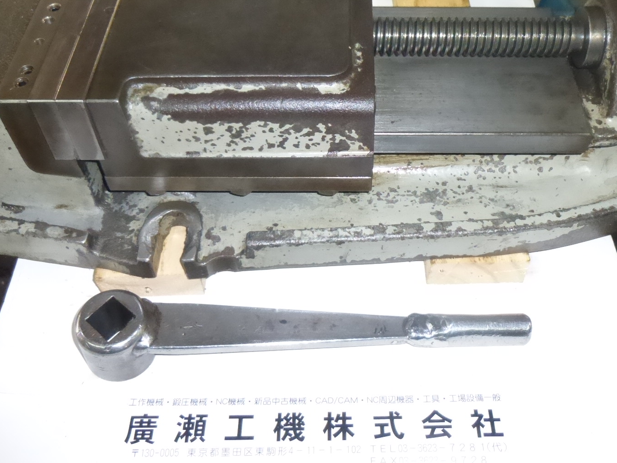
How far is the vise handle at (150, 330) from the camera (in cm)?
42.3
